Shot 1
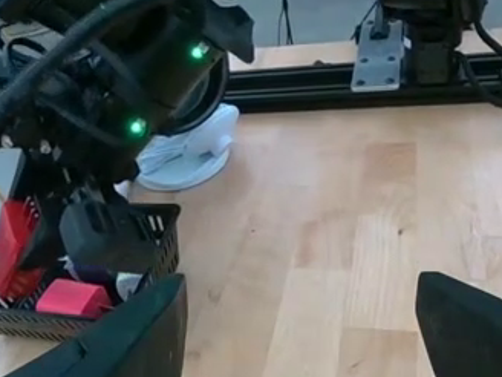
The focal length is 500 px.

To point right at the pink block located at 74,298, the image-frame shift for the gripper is down.
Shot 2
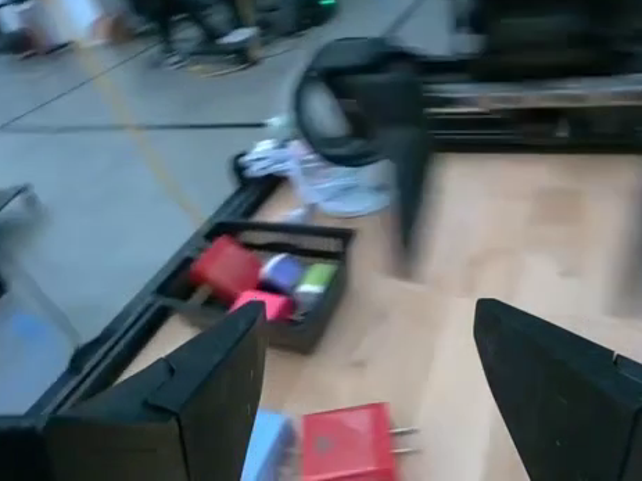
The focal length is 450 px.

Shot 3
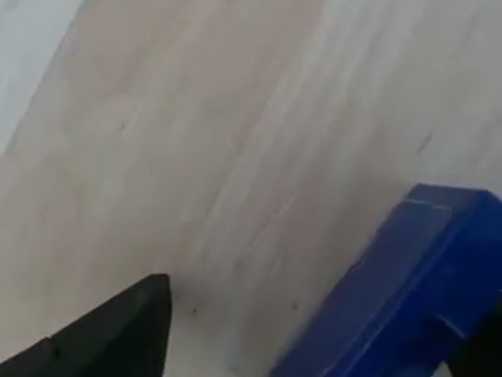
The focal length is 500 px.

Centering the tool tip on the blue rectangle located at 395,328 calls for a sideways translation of 0.5 inches to the right.
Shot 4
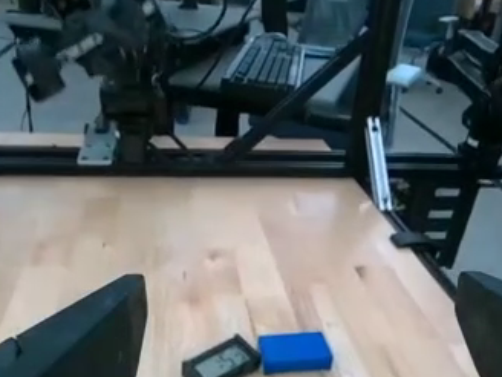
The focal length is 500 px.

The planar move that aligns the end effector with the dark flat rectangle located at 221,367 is 1.5 inches to the left and 8.5 inches down.
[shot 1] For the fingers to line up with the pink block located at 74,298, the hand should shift 5.4 inches to the left.
